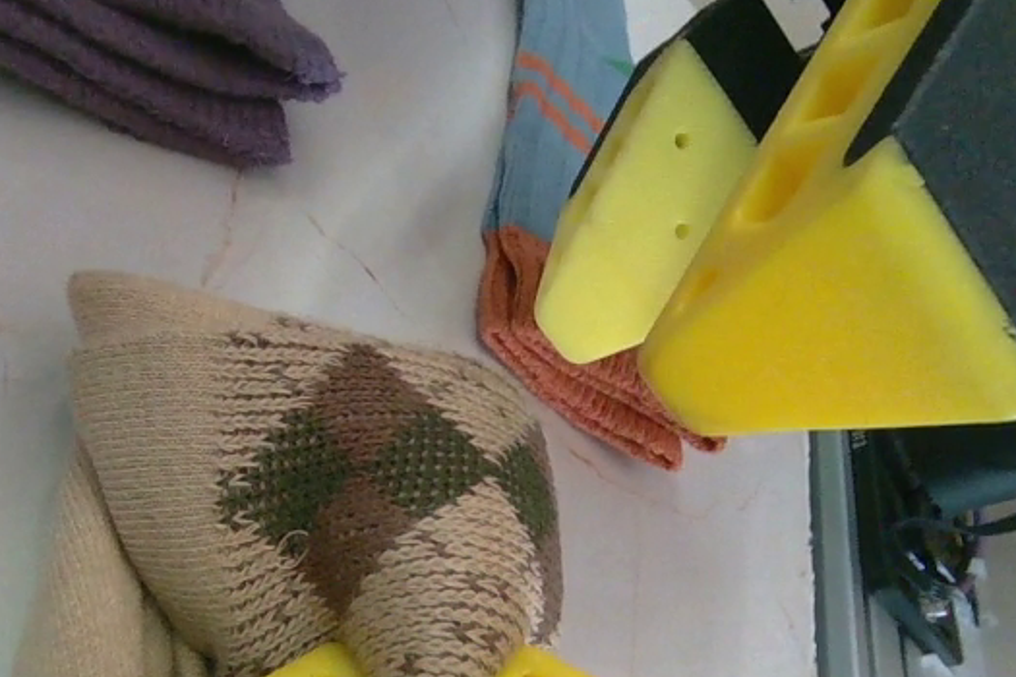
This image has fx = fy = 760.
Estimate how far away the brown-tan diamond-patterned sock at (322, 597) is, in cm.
9.2
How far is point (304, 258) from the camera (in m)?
0.158
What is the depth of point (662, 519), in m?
0.215
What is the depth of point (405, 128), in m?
0.202
